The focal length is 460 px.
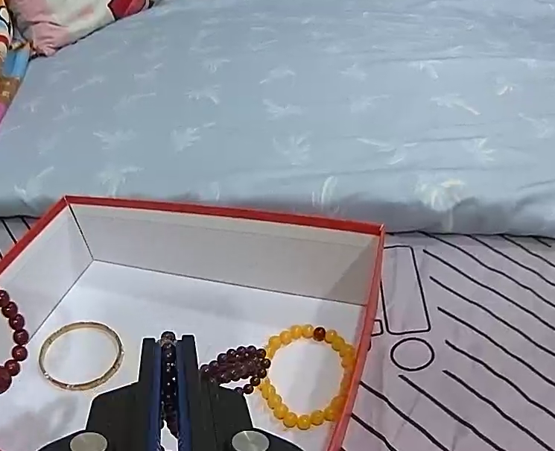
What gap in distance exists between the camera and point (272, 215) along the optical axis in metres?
0.274

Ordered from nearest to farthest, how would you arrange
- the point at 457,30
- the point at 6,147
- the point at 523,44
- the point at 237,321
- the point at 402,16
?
the point at 237,321 < the point at 6,147 < the point at 523,44 < the point at 457,30 < the point at 402,16

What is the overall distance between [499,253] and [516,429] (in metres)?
0.137

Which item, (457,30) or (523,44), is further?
(457,30)

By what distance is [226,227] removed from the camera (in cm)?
28.7

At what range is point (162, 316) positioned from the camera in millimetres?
300

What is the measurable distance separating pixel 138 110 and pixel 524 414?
45.5 cm

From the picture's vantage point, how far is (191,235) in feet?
0.984

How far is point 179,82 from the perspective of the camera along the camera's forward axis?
0.533 m

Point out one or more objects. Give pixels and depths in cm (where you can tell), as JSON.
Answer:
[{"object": "gold bangle", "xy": [82, 355]}, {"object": "yellow bead bracelet", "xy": [309, 376]}, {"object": "purple bead strand", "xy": [238, 361]}, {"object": "bed", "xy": [540, 410], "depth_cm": 21.7}]

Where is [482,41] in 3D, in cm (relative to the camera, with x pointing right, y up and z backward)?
(30.8, 25.8, -58.3)

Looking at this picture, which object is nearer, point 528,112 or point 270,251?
point 270,251

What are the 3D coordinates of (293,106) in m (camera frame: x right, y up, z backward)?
(0.018, 0.117, -0.449)

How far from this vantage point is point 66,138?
452 mm

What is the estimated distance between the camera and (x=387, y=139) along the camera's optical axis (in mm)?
385

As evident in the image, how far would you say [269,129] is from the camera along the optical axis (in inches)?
16.43

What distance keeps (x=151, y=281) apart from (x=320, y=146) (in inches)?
7.00
